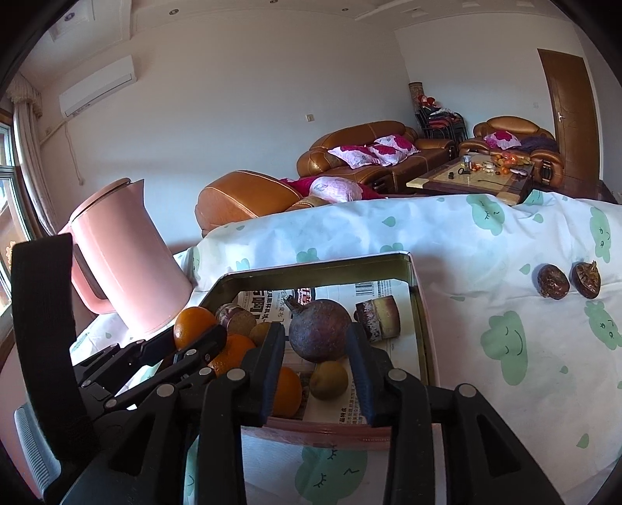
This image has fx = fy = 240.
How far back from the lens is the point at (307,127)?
About 2462 millimeters from the camera.
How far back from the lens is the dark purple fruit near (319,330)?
About 158 millimeters from the camera.
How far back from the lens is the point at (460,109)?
About 2795 millimeters from the camera.
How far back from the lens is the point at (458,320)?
About 168 millimeters from the camera.
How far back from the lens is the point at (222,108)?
About 1877 millimeters from the camera.
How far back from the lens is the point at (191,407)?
About 63 millimeters from the camera.
